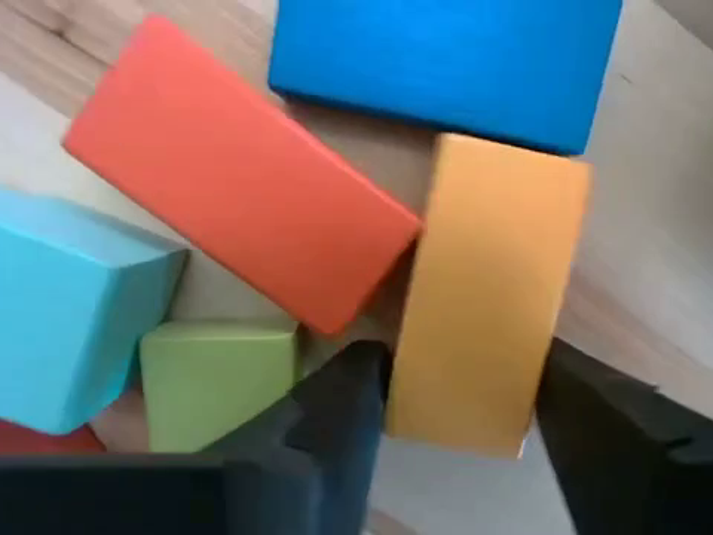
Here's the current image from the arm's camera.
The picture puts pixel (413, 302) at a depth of 0.087 meters.
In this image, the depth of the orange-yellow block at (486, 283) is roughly 0.085 meters.
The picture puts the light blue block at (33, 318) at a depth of 0.081 meters.
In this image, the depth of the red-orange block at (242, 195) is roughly 0.083 meters.
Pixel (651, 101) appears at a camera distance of 0.093 meters.
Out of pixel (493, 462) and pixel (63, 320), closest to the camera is pixel (63, 320).
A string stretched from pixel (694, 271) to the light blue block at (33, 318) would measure 0.126 meters.
